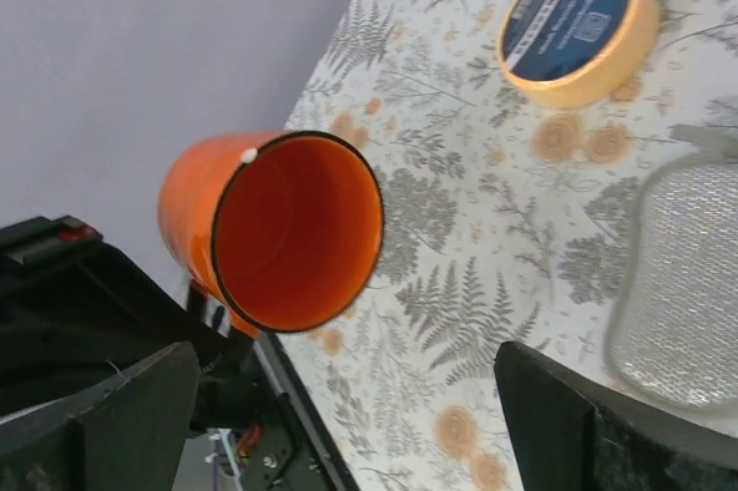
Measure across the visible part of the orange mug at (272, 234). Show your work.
Actual size ~ 8.7 cm
Endpoints: (263, 133), (281, 332)
Apparent size = sqrt((281 - 263)**2 + (332 - 133)**2) = 200 px
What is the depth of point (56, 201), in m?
0.72
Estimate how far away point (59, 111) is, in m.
0.65
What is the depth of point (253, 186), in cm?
27.9
